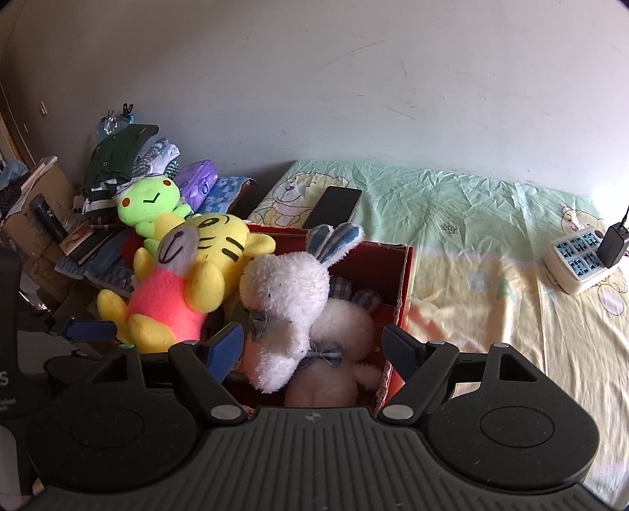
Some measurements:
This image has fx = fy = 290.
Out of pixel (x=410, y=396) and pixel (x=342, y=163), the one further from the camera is pixel (x=342, y=163).
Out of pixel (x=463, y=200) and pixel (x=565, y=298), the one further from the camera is pixel (x=463, y=200).
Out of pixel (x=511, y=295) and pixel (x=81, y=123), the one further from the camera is pixel (x=81, y=123).
